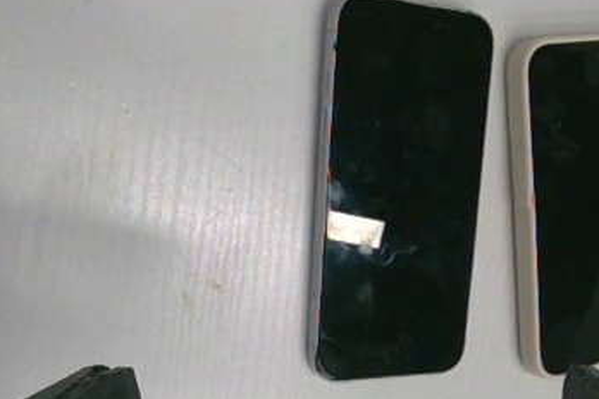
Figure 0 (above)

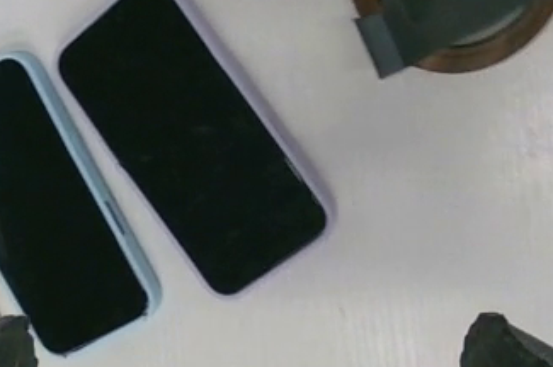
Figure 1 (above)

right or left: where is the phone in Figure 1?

left

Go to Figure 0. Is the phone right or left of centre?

right

